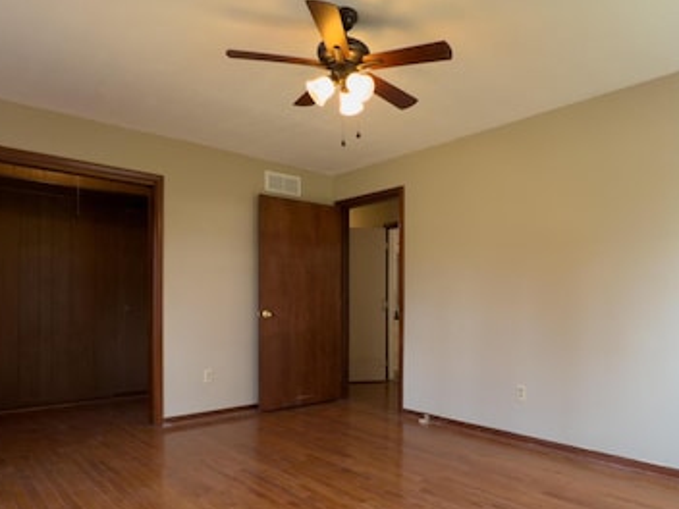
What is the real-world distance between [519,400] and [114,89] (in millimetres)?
3648

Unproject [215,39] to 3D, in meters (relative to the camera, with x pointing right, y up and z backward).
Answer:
(-0.63, 1.13, -2.89)

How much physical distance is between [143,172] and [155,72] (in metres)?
1.33

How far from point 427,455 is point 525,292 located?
1443 millimetres

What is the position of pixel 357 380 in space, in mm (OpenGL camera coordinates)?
(302, -1736, -6457)

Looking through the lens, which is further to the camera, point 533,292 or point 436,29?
point 533,292

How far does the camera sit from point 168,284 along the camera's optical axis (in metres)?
4.55

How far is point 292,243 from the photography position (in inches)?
203

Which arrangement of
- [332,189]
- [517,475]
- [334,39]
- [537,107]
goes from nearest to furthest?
[334,39]
[517,475]
[537,107]
[332,189]

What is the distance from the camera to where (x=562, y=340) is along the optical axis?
3.32 m

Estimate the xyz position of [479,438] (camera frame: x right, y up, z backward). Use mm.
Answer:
(1156, -1506, -3705)

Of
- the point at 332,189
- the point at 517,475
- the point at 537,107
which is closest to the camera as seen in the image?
the point at 517,475

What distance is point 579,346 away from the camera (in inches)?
126

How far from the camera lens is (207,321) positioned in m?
4.74

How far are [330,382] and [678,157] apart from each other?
12.5 feet

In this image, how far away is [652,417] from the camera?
276 cm

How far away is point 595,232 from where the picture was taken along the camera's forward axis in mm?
3198

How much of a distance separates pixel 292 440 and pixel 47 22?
119 inches

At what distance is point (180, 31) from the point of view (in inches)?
112

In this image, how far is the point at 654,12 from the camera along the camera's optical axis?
2.35 meters

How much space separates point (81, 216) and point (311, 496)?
4.50m

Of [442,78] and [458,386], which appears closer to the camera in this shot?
[442,78]
